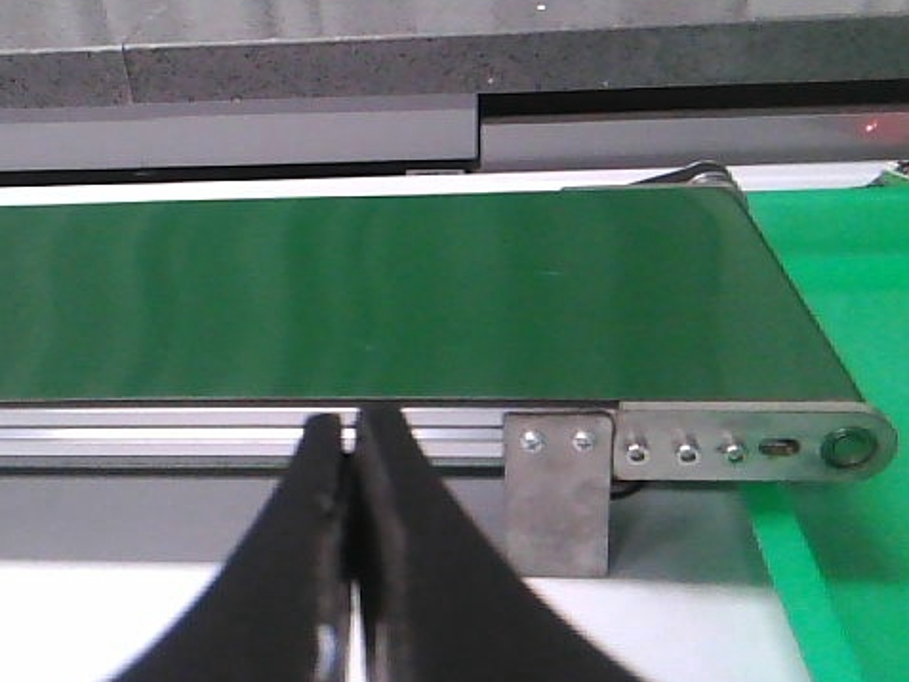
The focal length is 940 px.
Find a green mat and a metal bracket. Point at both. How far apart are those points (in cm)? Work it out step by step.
Green mat: pixel (866, 551), depth: about 31.9 cm
Metal bracket: pixel (561, 484), depth: about 30.4 cm
Difference across the image: about 10.9 cm
Depth difference = 31.9 - 30.4 = 1.5 cm
Total distance = sqrt(difference across the image^2 + depth difference^2) = sqrt(10.9^2 + 1.5^2) = 11.0 cm
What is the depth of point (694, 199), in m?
0.409
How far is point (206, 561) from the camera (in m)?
0.339
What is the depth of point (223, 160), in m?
0.630
